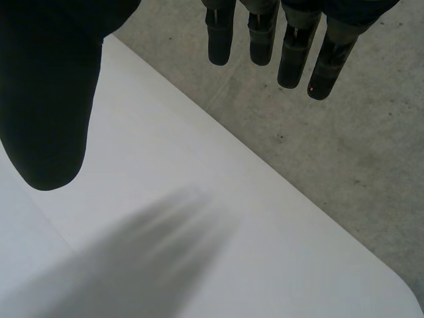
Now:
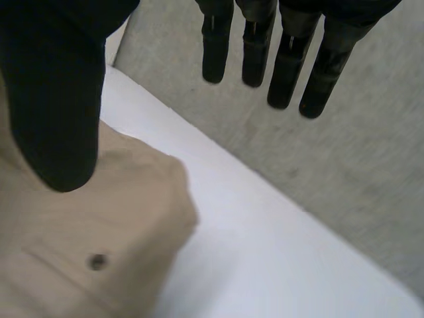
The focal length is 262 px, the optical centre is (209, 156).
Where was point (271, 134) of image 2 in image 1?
[257, 92]
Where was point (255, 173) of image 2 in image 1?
[236, 139]
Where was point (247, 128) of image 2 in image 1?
[230, 85]
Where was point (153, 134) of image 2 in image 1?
[116, 80]
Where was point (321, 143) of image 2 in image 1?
[315, 104]
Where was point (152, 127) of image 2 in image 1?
[116, 73]
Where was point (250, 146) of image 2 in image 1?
[233, 106]
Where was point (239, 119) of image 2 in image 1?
[222, 74]
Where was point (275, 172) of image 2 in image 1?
[260, 138]
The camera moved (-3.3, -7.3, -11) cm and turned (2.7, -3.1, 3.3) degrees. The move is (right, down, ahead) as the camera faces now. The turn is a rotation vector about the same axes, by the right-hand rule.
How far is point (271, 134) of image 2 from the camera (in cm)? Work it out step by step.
In image 1: (257, 92)
Lens distortion: small
Without the rotation = (257, 92) rotated by (-2.7, 3.1, -3.3) degrees = (268, 101)
Parallax in y = 101 - 134 = -33 px
Pixels from centre = 101 - 156 = -55 px
Depth = (focal length * move down - pixels from centre * move ahead) / parallax = (262 * (-7.3) - (-55) * (-11)) / (-33) = (-1912.6 - 605) / (-33) = -2517.6 / (-33) = 76.3 cm
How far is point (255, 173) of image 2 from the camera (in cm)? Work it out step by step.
In image 1: (236, 139)
Lens distortion: small
Without the rotation = (236, 139) rotated by (-2.7, 3.1, -3.3) degrees = (250, 149)
Parallax in y = 149 - 173 = -24 px
Pixels from centre = 149 - 156 = -7 px
Depth = (focal length * move down - pixels from centre * move ahead) / parallax = (262 * (-7.3) - (-7) * (-11)) / (-24) = (-1912.6 - 77) / (-24) = -1989.6 / (-24) = 82.9 cm
